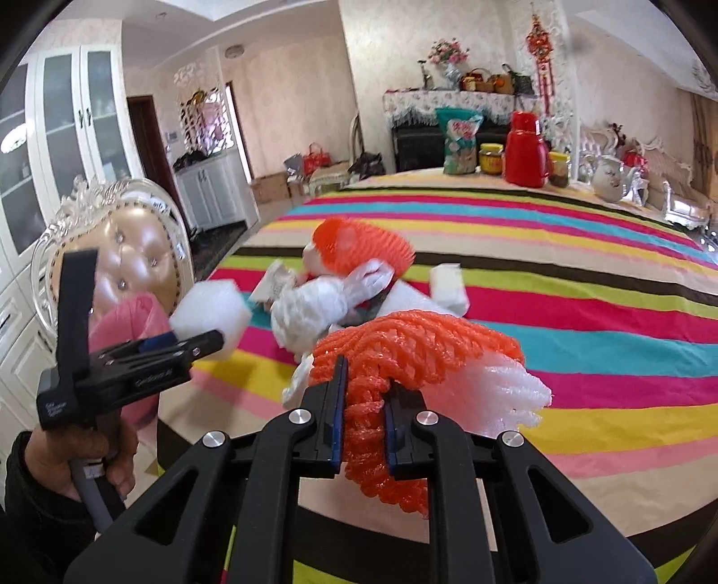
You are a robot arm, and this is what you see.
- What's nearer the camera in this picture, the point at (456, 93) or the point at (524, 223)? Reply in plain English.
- For the point at (456, 93) versus the point at (524, 223), closer to the camera is the point at (524, 223).
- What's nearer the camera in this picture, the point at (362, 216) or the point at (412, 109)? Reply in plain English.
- For the point at (362, 216) versus the point at (412, 109), closer to the camera is the point at (362, 216).
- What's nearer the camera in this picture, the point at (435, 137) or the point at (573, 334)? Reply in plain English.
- For the point at (435, 137) versus the point at (573, 334), closer to the camera is the point at (573, 334).
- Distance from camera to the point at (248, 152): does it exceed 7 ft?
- yes
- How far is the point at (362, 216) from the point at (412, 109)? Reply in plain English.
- Going straight from the point at (362, 216) to the point at (412, 109) covers 6.7 ft.
